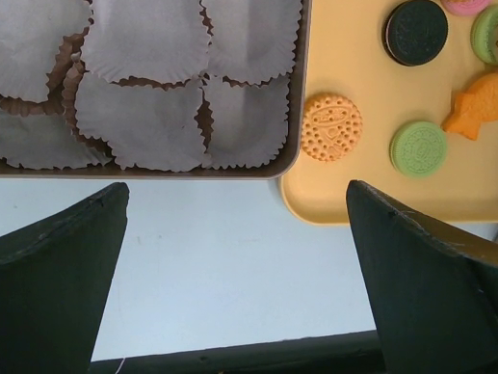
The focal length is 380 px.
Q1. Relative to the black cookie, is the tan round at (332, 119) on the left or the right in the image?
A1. Left.

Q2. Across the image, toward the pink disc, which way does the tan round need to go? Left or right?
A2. Right.

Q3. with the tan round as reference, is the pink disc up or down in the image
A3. Up.

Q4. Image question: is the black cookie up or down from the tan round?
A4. Up.

